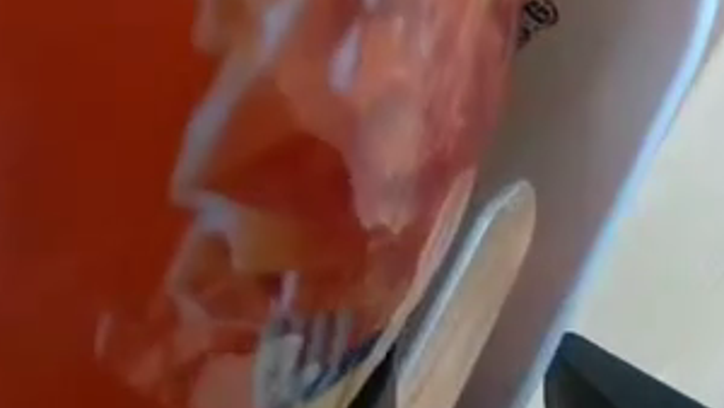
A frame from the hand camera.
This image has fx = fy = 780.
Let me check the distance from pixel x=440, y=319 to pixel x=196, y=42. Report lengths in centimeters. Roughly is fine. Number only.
12
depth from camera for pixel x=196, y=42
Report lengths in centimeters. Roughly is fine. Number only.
5
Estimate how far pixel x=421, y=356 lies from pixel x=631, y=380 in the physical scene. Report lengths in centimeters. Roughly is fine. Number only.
7
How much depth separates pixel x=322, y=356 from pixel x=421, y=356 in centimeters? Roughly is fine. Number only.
9
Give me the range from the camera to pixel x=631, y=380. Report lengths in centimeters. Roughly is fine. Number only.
9
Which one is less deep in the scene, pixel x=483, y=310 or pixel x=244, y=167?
pixel x=244, y=167
